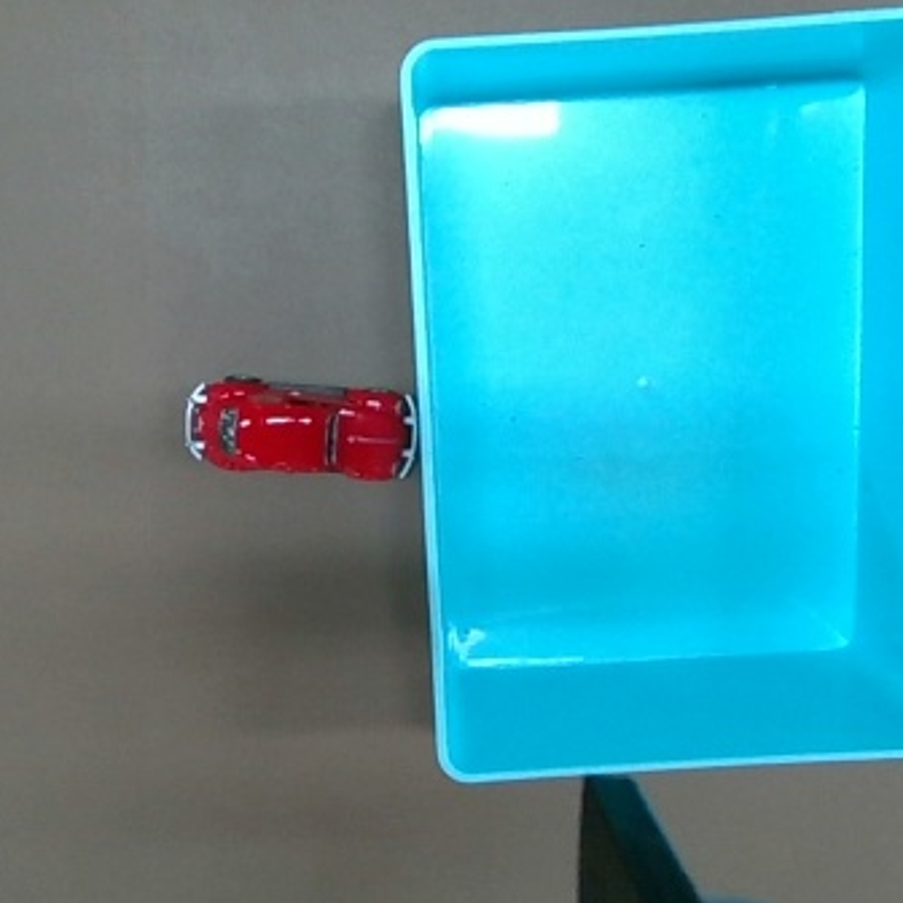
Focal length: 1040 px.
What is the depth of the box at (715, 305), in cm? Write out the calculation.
Actual size ≈ 32.0 cm
Edges: (700, 24), (740, 765)
Size in the image = √((740 − 700)² + (765 − 24)²) = 742 px
Depth = focal length × actual size / size in the image = 1040 × 32.0 / 742 = 44.9 cm
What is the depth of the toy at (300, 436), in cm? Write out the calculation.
Actual size ≈ 4.3 cm
Edges: (298, 473), (303, 387)
Size in the image = √((303 − 298)² + (473 − 387)²) = 86 px
Depth = focal length × actual size / size in the image = 1040 × 4.3 / 86 = 52.0 cm
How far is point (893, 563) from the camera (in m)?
0.509
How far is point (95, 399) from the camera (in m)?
0.541
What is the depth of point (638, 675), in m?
0.540
